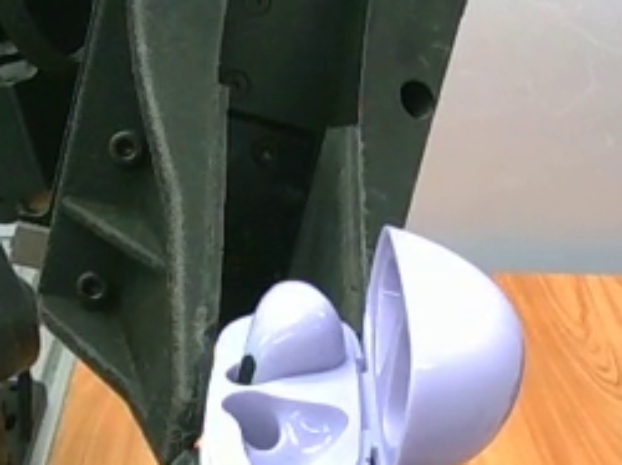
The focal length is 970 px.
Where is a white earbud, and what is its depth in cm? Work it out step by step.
Pixel: (299, 334)
Edges: (250, 336), (340, 320)
Apparent size = √((340 − 250)² + (336 − 320)²) = 91 px
Actual size ≈ 1.2 cm
Depth = focal length × actual size / apparent size = 970 × 1.2 / 91 = 12.8 cm
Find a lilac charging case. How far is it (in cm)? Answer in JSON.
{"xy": [421, 391], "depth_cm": 10.5}
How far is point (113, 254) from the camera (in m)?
0.197
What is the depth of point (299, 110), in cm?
20.5
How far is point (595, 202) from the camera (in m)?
0.805
